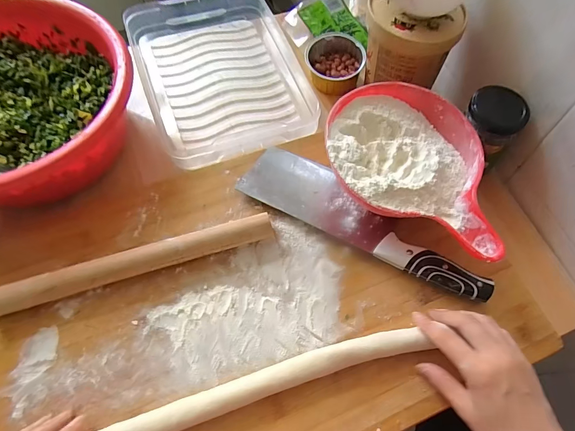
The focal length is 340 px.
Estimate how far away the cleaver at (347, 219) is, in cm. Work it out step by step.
Opposite edges: (251, 167), (495, 286)
Physical size ≈ 30.3 cm
Size in pixels = sqrt((495 - 251)^2 + (286 - 167)^2) = 271 px
Distance from the camera = focal length * physical size / size in pixels = 340 * 30.3 / 271 = 38.0 cm
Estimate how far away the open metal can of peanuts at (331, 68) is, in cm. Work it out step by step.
Opposite edges: (335, 32), (335, 96)
Physical size ≈ 8.9 cm
Size in pixels = 96 - 32 = 64 px
Distance from the camera = focal length * physical size / size in pixels = 340 * 8.9 / 64 = 47.3 cm
